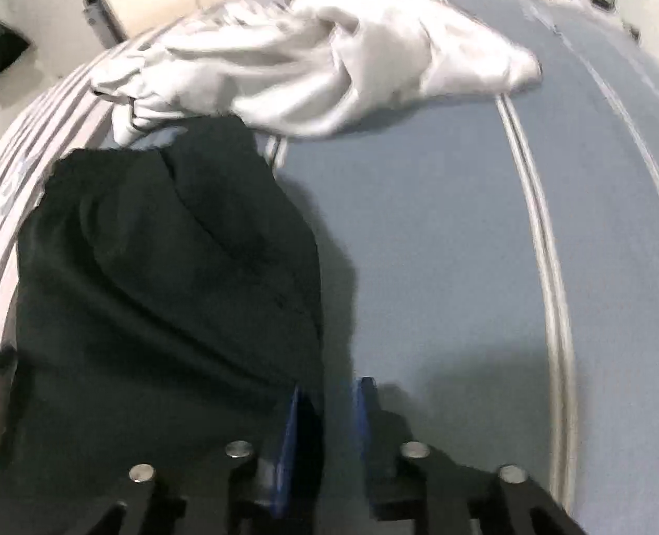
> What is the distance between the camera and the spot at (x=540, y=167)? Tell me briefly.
16.6 centimetres or so.
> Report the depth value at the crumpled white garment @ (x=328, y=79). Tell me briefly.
Looks like 16.4 centimetres.
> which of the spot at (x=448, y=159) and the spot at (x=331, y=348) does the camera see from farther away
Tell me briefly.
It would be the spot at (x=448, y=159).
